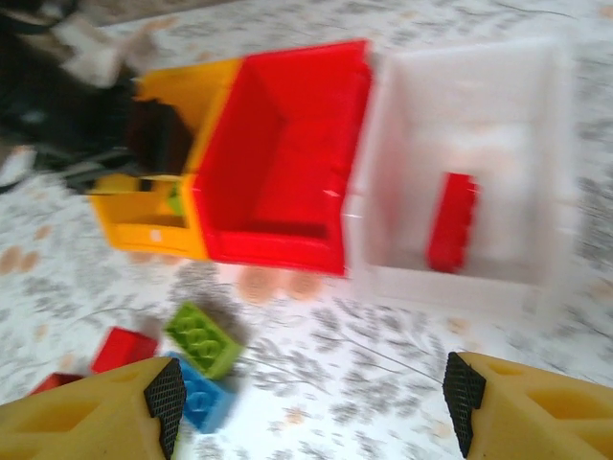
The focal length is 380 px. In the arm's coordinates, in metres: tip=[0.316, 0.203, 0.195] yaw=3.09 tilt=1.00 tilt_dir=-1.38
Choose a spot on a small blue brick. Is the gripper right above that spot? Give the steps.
Small blue brick: pixel (209, 402)
Where the gripper would land: (411, 412)
Error right in the image ≈ -0.140 m
Error up in the image ≈ 0.012 m
Image right, in the arm's axes = (cos(yaw), sin(yaw)) = (cos(3.09), sin(3.09)) = (-0.999, 0.052)
Image up, in the arm's axes = (-sin(yaw), cos(yaw)) = (-0.052, -0.999)
Move = error right · image right + error up · image up = -0.140 · (-0.999, 0.052) + 0.012 · (-0.052, -0.999) = (0.139, -0.019) m
Goal = tip + move = (0.316, 0.203) + (0.139, -0.019) = (0.455, 0.184) m
Length of the move = √(0.139² + (-0.019)²) = 0.140 m
Lined up (within 0.02 m)? 0.140 ≥ 0.02, so no
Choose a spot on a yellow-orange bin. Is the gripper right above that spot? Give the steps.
Yellow-orange bin: pixel (141, 210)
Where the gripper would land: (411, 412)
Error right in the image ≈ -0.235 m
Error up in the image ≈ 0.192 m
Image right, in the arm's axes = (cos(yaw), sin(yaw)) = (cos(3.09), sin(3.09)) = (-0.999, 0.052)
Image up, in the arm's axes = (-sin(yaw), cos(yaw)) = (-0.052, -0.999)
Move = error right · image right + error up · image up = -0.235 · (-0.999, 0.052) + 0.192 · (-0.052, -0.999) = (0.225, -0.204) m
Goal = tip + move = (0.316, 0.203) + (0.225, -0.204) = (0.541, -0.001) m
Length of the move = √(0.225² + (-0.204)²) = 0.304 m
Lined up (within 0.02 m)? 0.304 ≥ 0.02, so no
